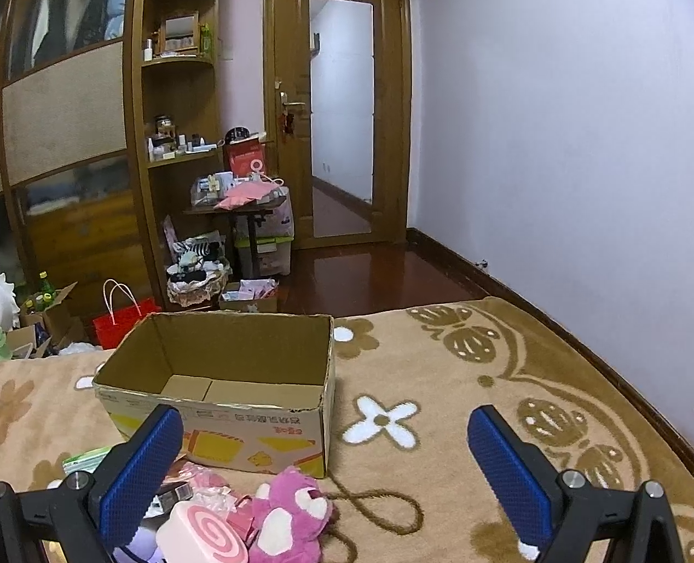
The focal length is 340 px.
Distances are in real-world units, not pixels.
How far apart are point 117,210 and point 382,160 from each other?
1.554m

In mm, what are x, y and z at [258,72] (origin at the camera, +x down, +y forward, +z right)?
(-1191, 1599, -472)

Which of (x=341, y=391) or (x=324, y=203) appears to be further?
(x=324, y=203)

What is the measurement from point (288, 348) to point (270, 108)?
1.725 m

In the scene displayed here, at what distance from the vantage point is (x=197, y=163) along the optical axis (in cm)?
138.5

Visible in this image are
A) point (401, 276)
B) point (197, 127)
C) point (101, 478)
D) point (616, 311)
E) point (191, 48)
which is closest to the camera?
point (101, 478)

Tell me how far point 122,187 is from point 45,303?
1.946ft

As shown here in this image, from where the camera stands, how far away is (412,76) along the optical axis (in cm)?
189.5

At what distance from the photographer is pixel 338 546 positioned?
231 millimetres

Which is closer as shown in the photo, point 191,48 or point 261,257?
point 191,48

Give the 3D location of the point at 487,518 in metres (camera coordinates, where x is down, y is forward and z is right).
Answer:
(0.220, 0.242, 0.139)

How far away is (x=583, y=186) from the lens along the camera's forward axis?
101.7cm

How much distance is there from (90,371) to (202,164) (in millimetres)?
1210

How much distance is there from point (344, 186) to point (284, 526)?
81.21 inches

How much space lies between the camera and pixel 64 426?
31.7 cm

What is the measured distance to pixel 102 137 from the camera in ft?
3.262

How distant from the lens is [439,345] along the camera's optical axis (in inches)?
19.60

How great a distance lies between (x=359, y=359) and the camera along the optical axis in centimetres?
47.1

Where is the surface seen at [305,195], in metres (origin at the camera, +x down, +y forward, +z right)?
(-0.521, 1.994, -0.248)

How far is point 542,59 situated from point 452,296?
1.258 meters

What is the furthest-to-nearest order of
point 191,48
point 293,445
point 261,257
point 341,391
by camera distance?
1. point 261,257
2. point 191,48
3. point 341,391
4. point 293,445

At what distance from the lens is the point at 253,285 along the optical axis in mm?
1411
